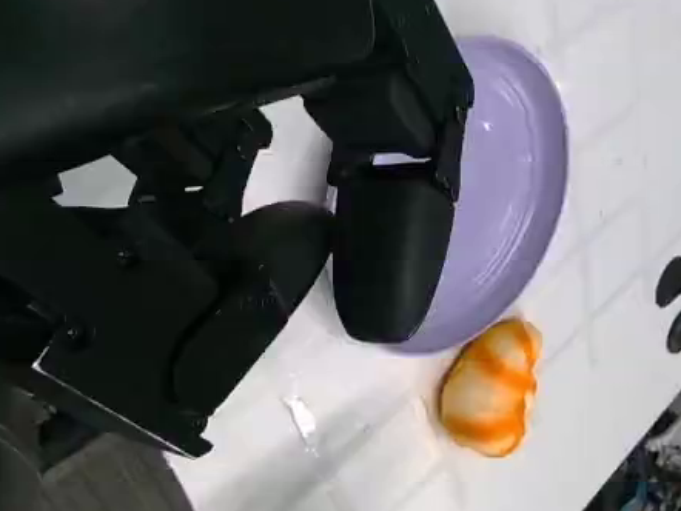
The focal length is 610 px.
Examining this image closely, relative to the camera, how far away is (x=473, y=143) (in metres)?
0.38

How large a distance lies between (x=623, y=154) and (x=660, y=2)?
125mm

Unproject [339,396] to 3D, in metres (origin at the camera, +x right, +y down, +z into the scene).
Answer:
(0.000, 0.088, 0.389)

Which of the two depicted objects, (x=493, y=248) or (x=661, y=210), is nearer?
(x=493, y=248)

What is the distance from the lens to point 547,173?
417 mm

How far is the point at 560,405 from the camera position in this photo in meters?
0.56

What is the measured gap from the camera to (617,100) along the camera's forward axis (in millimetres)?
462

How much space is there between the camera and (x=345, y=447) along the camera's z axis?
0.41 metres

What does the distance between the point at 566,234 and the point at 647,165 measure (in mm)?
121

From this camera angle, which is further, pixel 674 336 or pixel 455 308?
pixel 674 336

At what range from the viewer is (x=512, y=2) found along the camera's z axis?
0.36 meters

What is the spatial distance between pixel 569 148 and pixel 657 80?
155mm

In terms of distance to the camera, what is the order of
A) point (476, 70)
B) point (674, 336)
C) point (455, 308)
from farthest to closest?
point (674, 336) → point (455, 308) → point (476, 70)

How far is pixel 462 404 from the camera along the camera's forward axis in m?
0.43

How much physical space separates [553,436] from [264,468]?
1.049 ft

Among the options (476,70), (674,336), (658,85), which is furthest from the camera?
(674,336)

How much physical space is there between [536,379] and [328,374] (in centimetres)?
22.9

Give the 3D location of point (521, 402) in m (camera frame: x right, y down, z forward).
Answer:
(0.132, 0.107, 0.441)

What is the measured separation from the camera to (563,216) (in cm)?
46.8

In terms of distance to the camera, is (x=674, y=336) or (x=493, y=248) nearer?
(x=493, y=248)

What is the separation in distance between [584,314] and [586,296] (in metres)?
0.02

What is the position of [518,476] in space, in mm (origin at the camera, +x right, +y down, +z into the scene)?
(162, 201, 553)

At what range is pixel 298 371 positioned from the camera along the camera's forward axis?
36.2cm
